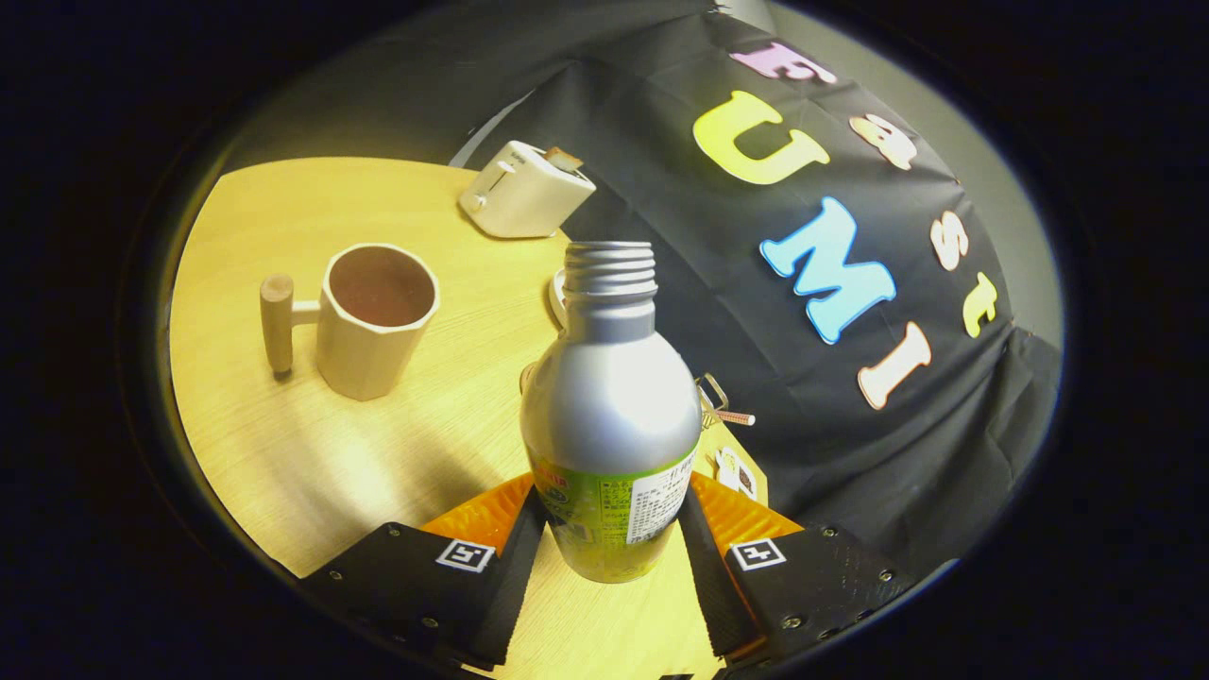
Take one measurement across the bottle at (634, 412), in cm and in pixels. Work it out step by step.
Actual size ~ 5.8 cm
Edges: (521, 412), (702, 412)
Apparent size = 702 - 521 = 181 px
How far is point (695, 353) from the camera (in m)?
0.777
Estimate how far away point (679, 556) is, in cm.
29.0
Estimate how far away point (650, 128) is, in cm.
62.3
